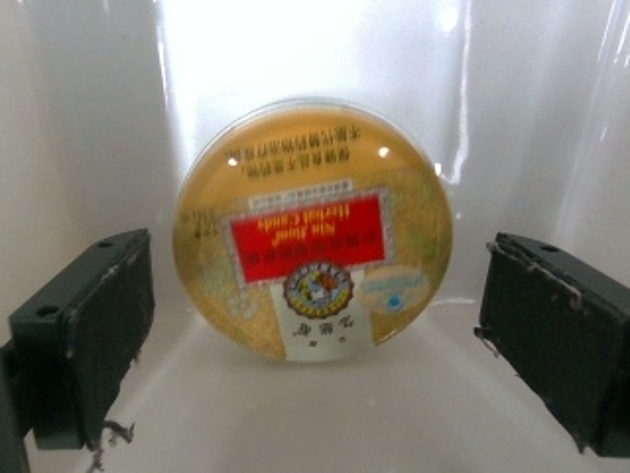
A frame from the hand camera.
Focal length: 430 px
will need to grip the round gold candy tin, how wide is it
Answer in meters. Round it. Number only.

0.07

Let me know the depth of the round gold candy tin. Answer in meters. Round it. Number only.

0.11

